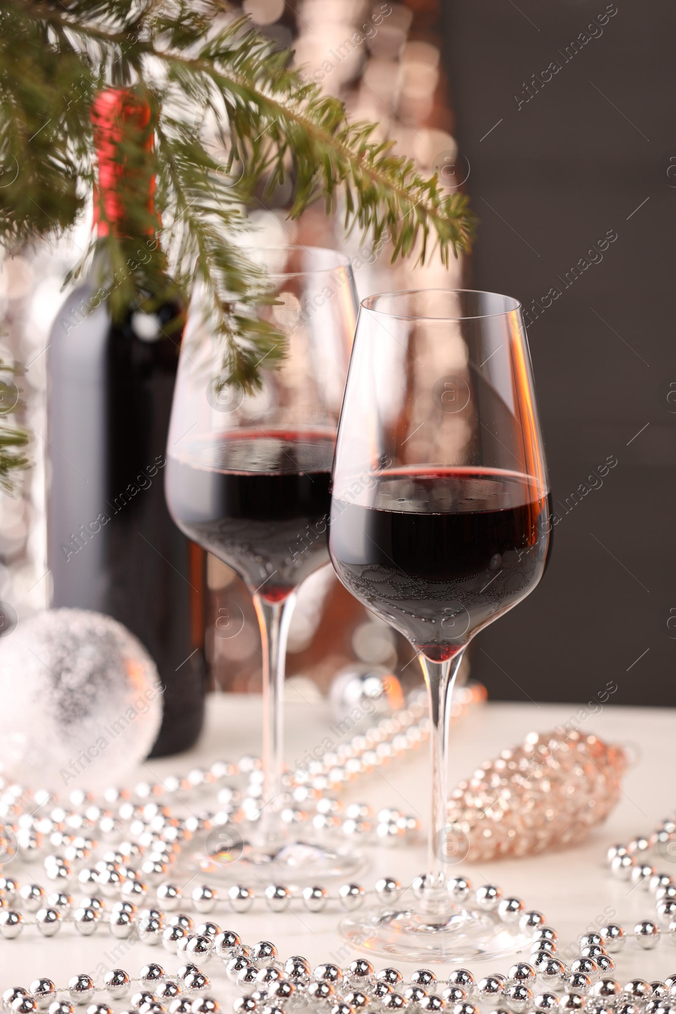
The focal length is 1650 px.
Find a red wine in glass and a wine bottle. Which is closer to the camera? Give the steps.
Red wine in glass: at (442, 550), depth ≈ 60.4 cm
Wine bottle: at (123, 453), depth ≈ 78.9 cm
Comparison: 60.4 < 78.9
Answer: red wine in glass
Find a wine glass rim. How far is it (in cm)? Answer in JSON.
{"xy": [433, 317], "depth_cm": 60.0}
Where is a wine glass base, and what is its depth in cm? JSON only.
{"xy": [433, 935], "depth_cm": 63.6}
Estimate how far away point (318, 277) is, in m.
0.688
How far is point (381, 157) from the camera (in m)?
0.656
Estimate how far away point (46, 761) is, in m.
0.751
